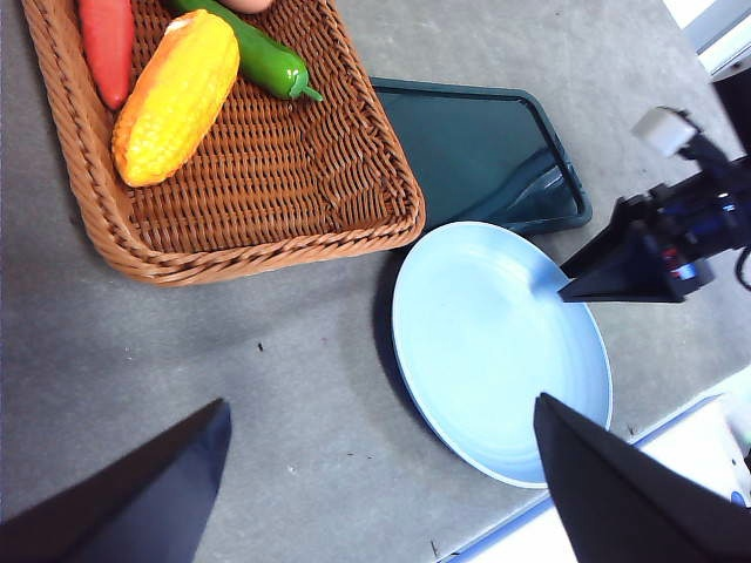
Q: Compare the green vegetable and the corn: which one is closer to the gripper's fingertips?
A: corn
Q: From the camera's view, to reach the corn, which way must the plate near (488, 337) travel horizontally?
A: left
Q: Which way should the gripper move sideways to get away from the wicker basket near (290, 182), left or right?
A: right
